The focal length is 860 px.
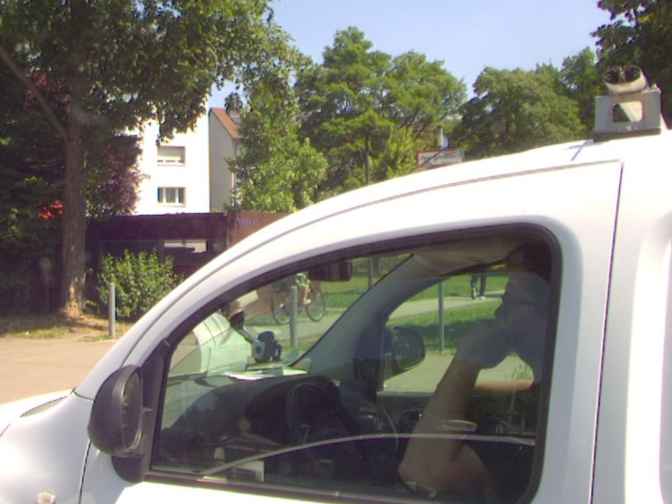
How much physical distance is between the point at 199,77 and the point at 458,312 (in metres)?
15.0

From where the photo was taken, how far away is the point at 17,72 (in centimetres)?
1482

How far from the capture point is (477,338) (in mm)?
1926

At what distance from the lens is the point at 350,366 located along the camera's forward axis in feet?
11.1

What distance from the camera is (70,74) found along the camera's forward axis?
1531 centimetres

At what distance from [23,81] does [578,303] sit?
592 inches

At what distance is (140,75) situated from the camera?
1547cm

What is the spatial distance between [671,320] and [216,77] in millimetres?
16141

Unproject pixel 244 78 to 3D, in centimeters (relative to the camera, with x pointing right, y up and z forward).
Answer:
(-205, 364, 1893)

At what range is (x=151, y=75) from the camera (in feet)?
50.6

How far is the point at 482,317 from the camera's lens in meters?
1.92

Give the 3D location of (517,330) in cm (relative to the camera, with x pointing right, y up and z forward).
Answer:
(38, -17, 200)

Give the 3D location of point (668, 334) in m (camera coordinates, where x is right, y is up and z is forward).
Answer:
(0.55, -0.13, 1.60)

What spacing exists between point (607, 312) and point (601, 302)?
21 mm

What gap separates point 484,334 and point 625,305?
0.35 m

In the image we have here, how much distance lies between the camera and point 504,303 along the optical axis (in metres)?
1.92

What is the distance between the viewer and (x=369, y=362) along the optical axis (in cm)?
345
